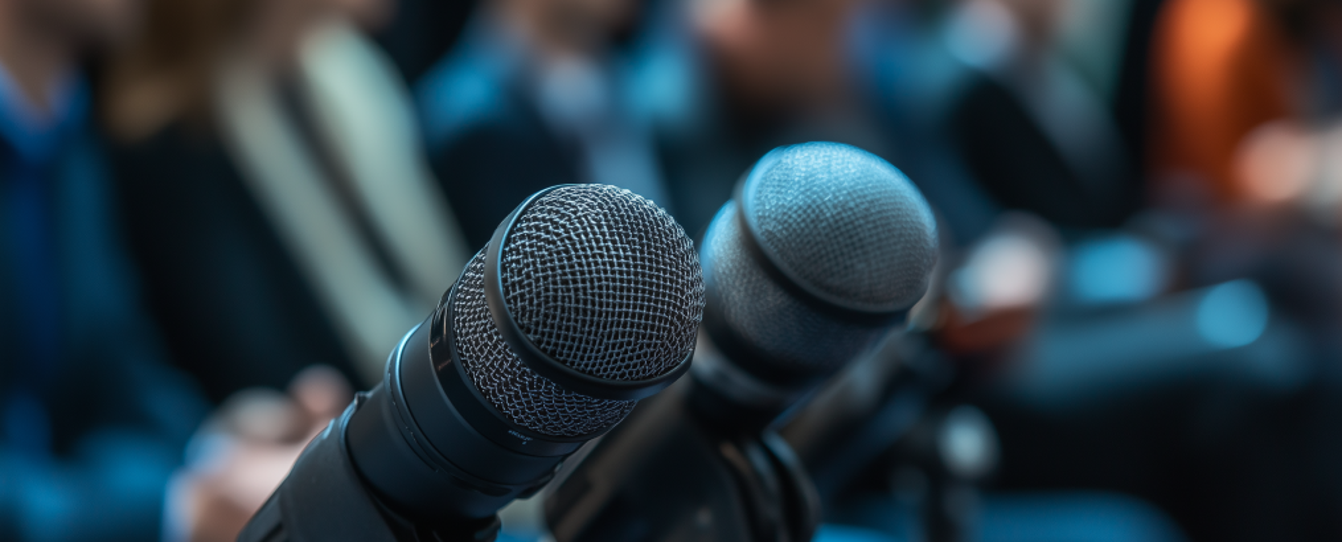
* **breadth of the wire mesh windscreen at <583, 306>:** 5 centimeters
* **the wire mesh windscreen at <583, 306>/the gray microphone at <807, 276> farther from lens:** the gray microphone
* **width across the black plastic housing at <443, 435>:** 4 centimeters
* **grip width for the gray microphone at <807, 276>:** 5 centimeters
